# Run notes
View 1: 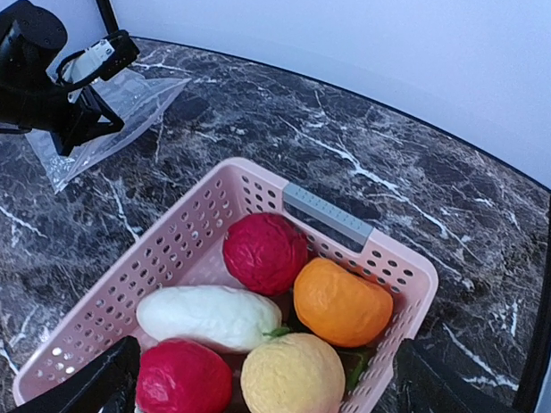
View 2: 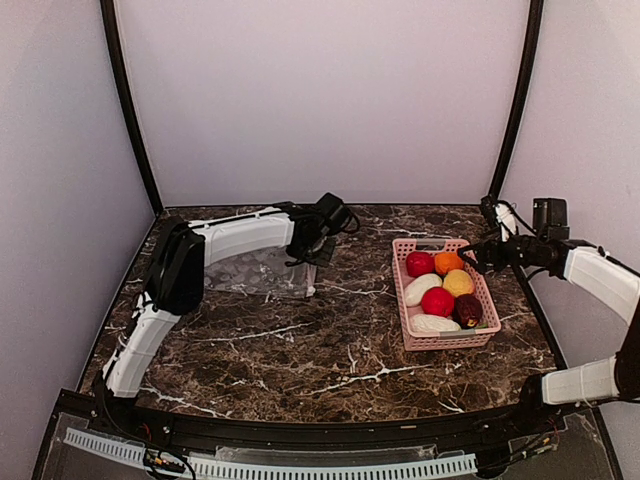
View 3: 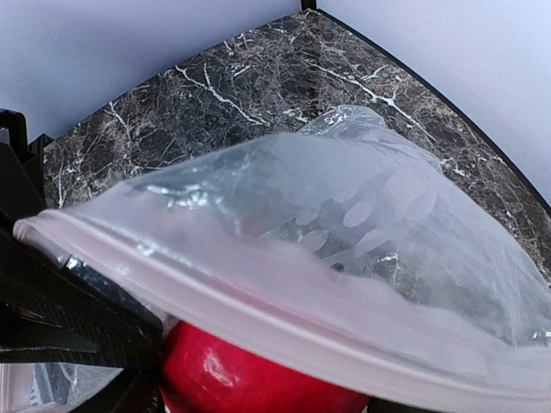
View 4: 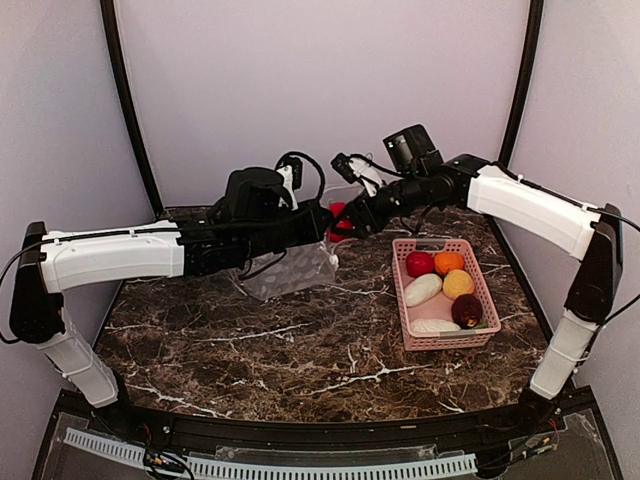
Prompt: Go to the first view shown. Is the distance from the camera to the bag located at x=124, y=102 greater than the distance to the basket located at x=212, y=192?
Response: yes

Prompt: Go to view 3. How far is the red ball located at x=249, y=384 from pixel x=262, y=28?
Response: It's about 70.1 centimetres.

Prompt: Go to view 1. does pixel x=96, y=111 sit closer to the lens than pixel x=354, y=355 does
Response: no

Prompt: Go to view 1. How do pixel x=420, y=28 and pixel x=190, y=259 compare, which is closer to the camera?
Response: The nearer one is pixel x=190, y=259.

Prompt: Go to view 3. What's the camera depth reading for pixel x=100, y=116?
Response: 54.6 centimetres.

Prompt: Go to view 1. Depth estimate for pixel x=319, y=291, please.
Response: 21.4 centimetres or so.

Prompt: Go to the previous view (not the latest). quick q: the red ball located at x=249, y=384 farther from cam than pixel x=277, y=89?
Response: no

